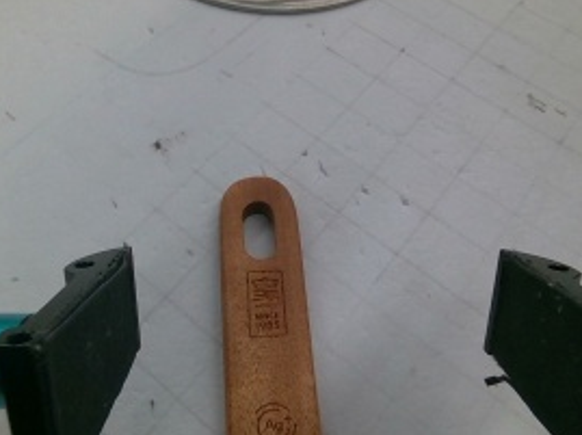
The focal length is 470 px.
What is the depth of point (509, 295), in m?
0.094
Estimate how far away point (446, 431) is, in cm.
13.2
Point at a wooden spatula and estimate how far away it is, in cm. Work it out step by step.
Location: (271, 388)
Edges: (223, 347), (310, 344)
Size in pixels = sqrt((310 - 223)^2 + (347 - 344)^2) = 87 px
Physical size ≈ 2.4 cm
Distance = focal length * physical size / size in pixels = 470 * 2.4 / 87 = 13.0 cm
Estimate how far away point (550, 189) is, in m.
0.167
